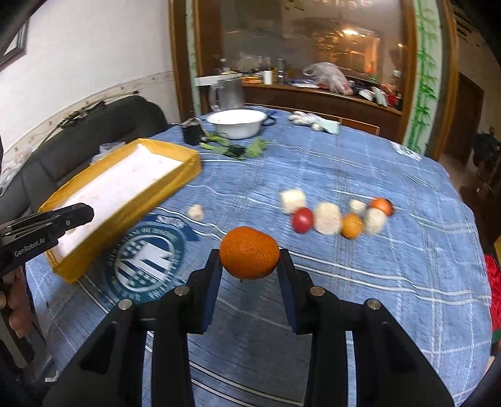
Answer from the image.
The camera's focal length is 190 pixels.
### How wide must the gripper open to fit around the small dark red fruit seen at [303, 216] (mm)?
Maybe 27 mm.

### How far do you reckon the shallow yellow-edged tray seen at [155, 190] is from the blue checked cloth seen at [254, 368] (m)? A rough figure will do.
Around 0.26 m, point to point.

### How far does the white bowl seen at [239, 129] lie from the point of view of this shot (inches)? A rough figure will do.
About 17 in.

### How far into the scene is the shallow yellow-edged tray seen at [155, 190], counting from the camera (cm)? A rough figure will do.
Roughly 27 cm.

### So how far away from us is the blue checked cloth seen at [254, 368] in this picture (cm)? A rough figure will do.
That's 12 cm.

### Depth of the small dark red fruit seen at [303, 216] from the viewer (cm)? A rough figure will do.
Roughly 23 cm from the viewpoint.

